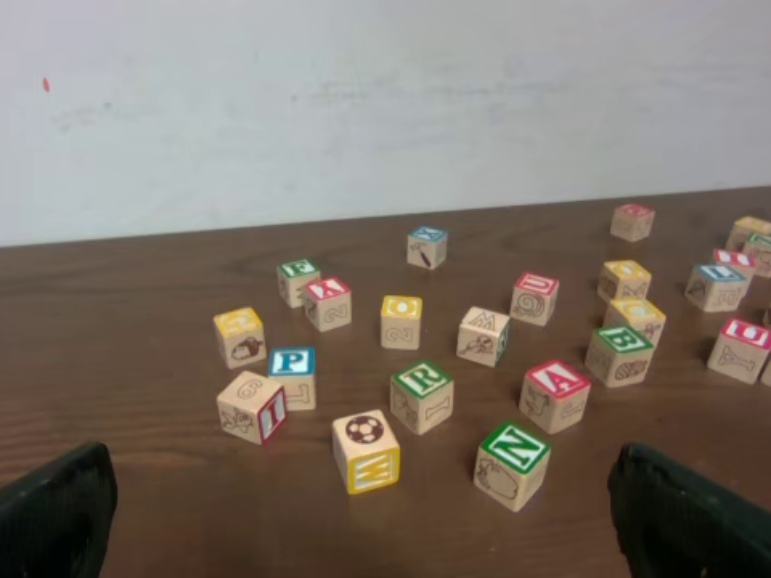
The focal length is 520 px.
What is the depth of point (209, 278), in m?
0.508
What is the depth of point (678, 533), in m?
0.072
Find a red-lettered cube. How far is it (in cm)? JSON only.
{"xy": [744, 344], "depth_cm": 35.6}
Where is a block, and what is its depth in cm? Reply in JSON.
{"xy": [511, 463], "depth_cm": 27.1}
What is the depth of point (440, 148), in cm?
60.8
